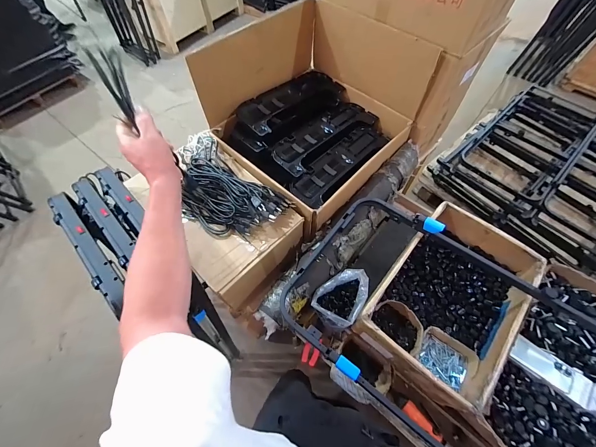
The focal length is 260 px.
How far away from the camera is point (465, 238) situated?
955 mm

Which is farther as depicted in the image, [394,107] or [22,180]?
[22,180]

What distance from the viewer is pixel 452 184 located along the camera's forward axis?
5.765 ft

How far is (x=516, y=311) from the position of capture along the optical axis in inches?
29.63

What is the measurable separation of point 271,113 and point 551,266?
1.066m

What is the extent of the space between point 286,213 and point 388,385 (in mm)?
588

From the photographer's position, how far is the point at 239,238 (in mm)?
811

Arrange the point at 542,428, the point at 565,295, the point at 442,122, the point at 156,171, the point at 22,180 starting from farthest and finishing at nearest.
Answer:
the point at 22,180 → the point at 442,122 → the point at 565,295 → the point at 542,428 → the point at 156,171

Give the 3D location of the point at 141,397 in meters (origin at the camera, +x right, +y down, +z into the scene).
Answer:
(-0.170, 0.188, 0.286)

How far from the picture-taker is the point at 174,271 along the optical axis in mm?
432

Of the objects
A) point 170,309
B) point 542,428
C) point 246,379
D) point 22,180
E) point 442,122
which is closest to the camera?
point 170,309

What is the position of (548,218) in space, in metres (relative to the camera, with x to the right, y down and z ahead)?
(1.411, -0.028, 1.482)

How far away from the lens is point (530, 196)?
160.5 centimetres

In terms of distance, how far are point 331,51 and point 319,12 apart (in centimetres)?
13.5

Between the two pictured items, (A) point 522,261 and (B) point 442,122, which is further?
(B) point 442,122

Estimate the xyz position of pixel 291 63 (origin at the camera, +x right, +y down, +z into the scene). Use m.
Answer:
(-0.027, -0.651, 1.071)

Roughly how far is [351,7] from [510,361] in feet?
4.029

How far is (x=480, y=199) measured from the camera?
1.680m

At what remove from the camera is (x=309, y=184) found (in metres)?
0.949

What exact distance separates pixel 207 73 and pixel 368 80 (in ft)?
2.015

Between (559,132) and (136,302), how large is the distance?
2.934 meters

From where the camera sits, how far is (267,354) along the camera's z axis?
1.432 m

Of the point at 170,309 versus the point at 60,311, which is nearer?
the point at 170,309
